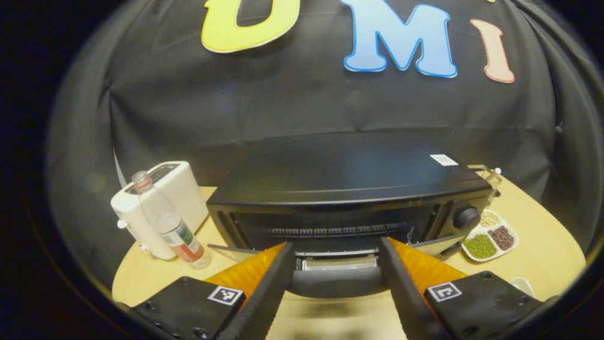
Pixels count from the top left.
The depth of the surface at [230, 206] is 19.9 centimeters.
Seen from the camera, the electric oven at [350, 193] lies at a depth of 18.9 centimeters.
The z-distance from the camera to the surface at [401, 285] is 7.6 centimeters.
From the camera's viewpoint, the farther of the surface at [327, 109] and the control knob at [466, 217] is the surface at [327, 109].
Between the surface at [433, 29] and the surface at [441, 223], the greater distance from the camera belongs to the surface at [433, 29].
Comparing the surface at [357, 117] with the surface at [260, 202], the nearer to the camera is the surface at [260, 202].
